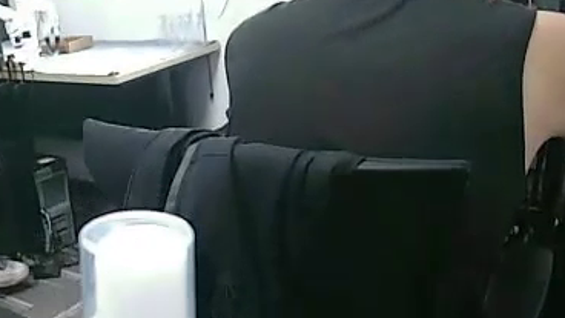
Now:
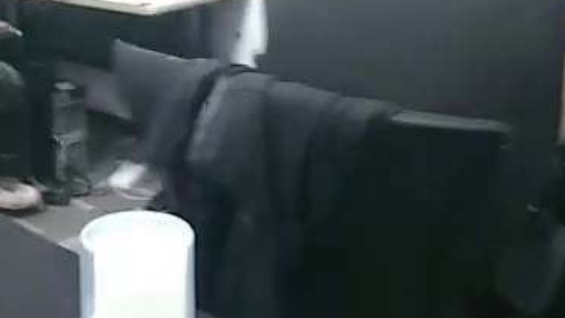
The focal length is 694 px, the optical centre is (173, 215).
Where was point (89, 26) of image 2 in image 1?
[64, 100]
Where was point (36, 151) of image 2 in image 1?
[21, 227]
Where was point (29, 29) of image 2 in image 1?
[5, 110]
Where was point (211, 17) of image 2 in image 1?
[181, 80]
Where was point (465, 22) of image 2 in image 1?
[415, 68]
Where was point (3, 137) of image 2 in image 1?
out of view
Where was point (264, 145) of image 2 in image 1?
[238, 204]
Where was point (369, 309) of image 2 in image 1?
out of view
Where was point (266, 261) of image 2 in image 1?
out of view
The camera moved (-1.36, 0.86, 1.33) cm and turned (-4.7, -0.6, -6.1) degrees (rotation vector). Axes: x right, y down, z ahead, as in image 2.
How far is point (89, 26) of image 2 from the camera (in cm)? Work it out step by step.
Match in image 1: (64, 100)
Lens distortion: small
Corrected for the turn = (64, 100) rotated by (4.7, 0.6, 6.1) degrees = (86, 30)
Shift in y = 30 - 26 = 4 px, too small to triangulate
Depth by eye ≈ 225.2 cm
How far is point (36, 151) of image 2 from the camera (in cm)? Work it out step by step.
Match in image 1: (21, 227)
Lens distortion: small
Corrected for the turn = (21, 227) rotated by (4.7, 0.6, 6.1) degrees = (31, 154)
Shift in x = 31 - 36 = -5 px, too small to triangulate
Depth by eye ≈ 222.1 cm
